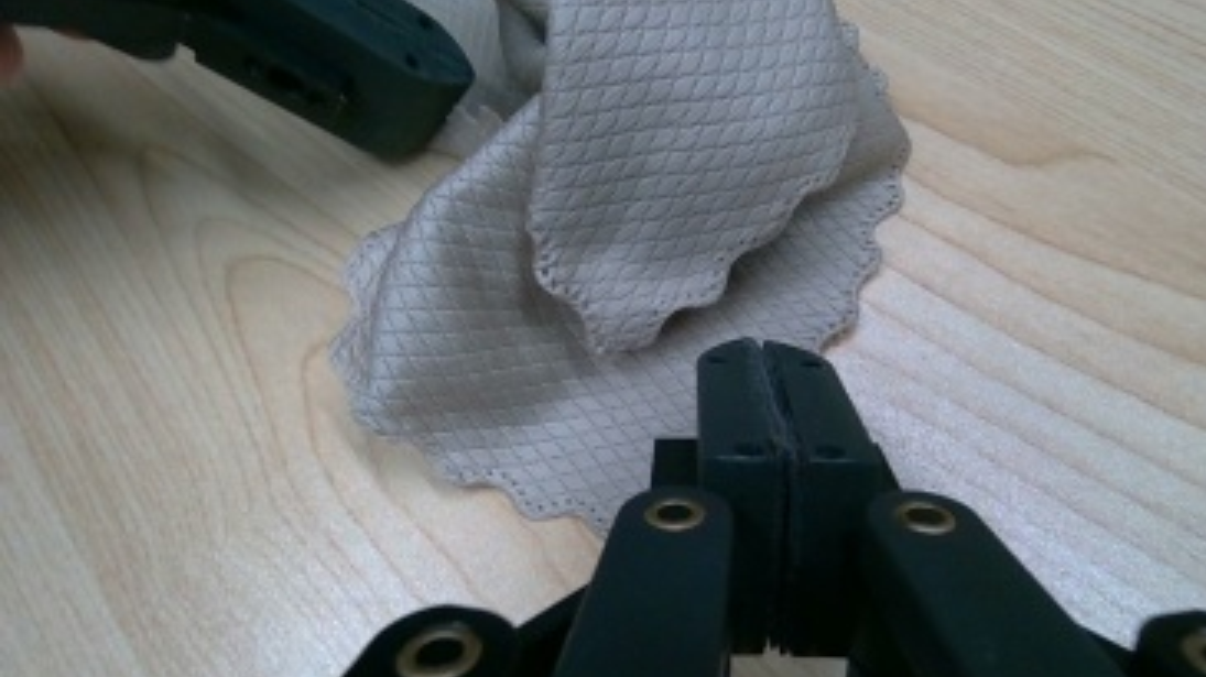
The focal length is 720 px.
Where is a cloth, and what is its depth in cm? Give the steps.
Location: (645, 229)
Edges: (423, 200), (857, 288)
Span in pixels = sqrt((857 - 423)^2 + (288 - 200)^2) = 443 px
Real span: about 7.2 cm
Depth = focal length * real span / span in pixels = 720 * 7.2 / 443 = 11.7 cm
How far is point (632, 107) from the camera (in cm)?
10.1
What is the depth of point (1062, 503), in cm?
10.7
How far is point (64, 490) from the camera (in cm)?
12.0
